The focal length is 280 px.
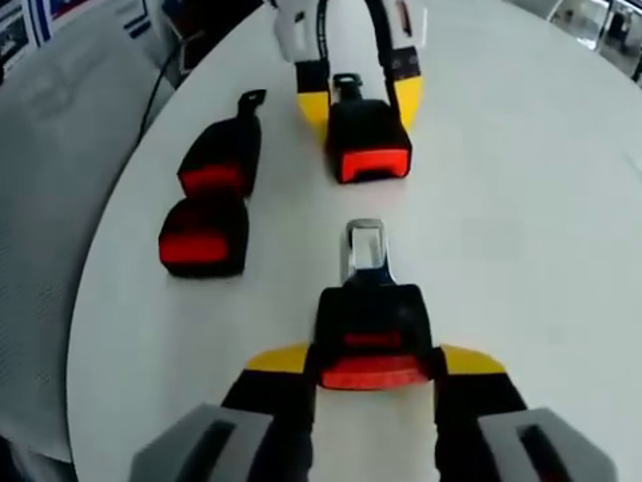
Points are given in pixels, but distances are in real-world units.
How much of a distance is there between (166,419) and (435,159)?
0.246 metres

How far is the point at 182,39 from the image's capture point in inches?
48.93

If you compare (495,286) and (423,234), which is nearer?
(495,286)

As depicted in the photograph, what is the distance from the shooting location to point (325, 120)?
0.183 meters

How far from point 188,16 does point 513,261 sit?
1.826 m

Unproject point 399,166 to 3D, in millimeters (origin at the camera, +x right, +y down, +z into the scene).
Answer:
(49, -48, 170)

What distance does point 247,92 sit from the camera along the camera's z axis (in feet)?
0.852

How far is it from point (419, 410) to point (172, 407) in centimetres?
12.8

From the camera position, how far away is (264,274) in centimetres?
15.7

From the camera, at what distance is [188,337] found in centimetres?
14.1

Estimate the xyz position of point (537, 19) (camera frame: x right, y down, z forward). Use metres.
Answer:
(0.834, -0.902, 0.609)

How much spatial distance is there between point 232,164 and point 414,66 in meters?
0.133

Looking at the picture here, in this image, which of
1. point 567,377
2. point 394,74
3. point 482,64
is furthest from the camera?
point 482,64

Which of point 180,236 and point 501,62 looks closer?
point 180,236

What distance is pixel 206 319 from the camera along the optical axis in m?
0.145

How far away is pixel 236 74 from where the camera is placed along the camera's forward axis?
1.008 feet

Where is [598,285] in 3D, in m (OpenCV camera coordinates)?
(0.184, 0.035, 0.120)

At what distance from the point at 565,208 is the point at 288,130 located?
0.234 m

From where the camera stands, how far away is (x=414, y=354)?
0.105m

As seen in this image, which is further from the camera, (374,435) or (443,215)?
(443,215)

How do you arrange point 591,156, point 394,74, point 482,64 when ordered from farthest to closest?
point 482,64
point 591,156
point 394,74

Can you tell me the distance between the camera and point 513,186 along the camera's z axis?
0.171 meters

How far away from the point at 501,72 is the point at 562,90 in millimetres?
116
